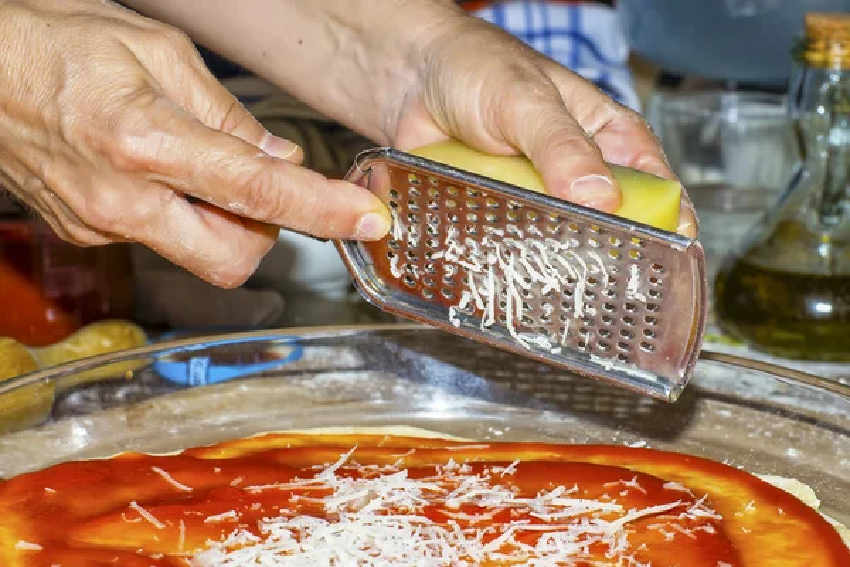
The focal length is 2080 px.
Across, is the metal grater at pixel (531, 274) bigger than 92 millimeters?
no
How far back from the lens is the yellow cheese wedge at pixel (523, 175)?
87.7 centimeters
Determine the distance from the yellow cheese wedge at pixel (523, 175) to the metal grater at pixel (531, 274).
6.2 centimeters
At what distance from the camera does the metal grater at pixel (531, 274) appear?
83.1 centimeters
